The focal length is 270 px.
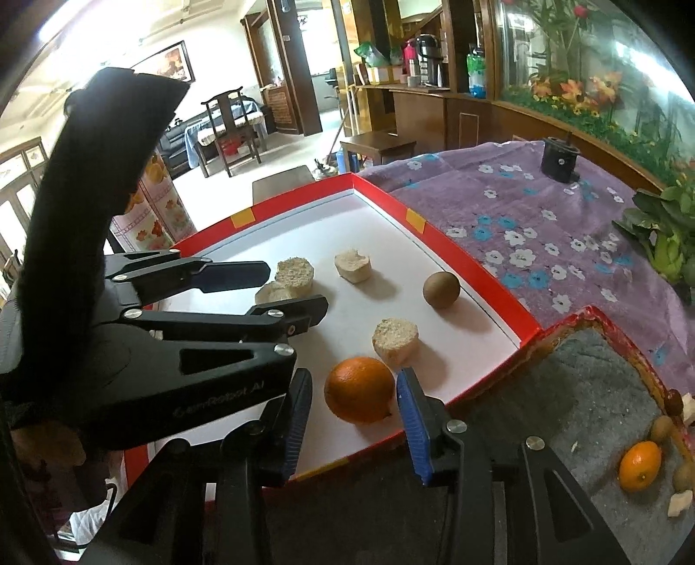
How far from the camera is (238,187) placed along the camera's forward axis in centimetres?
219.3

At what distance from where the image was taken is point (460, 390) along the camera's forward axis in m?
0.14

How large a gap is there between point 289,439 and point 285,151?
3307 mm

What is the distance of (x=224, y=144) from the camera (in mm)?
2504

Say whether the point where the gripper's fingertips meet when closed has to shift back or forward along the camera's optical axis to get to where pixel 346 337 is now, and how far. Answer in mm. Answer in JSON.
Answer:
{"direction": "forward", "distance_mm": 40}

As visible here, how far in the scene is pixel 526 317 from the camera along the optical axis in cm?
13.1

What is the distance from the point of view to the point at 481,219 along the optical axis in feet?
0.80

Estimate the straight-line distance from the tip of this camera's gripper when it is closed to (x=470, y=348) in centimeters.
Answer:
7.7

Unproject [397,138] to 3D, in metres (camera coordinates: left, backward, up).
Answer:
(-0.254, -1.226, 0.924)

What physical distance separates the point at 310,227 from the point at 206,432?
0.676 ft

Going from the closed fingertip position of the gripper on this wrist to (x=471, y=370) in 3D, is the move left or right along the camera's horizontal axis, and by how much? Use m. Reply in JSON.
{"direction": "right", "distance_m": 0.070}

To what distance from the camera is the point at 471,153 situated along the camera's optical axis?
1.100ft

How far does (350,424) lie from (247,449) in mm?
79

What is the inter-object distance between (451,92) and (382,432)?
1594 millimetres

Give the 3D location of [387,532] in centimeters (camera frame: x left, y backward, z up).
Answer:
(-1.8, -9.6, -10.9)

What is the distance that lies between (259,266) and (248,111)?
3277mm

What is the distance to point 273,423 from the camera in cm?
7.9

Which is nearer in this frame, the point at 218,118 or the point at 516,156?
the point at 516,156

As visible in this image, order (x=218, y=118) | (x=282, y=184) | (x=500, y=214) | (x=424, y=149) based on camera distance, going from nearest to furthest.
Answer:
(x=500, y=214) < (x=282, y=184) < (x=424, y=149) < (x=218, y=118)

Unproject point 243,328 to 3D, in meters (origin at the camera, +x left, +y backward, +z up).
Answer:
(0.042, -0.098, -0.008)

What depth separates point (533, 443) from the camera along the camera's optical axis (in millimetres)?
61

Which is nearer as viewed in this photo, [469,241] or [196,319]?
[196,319]

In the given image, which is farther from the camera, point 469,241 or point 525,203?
point 525,203

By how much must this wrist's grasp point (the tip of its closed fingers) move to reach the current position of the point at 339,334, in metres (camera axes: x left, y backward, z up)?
(0.008, -0.042, 0.020)

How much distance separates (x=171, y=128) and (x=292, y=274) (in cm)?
478.5

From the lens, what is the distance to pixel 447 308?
0.17 metres

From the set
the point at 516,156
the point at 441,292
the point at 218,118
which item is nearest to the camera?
the point at 441,292
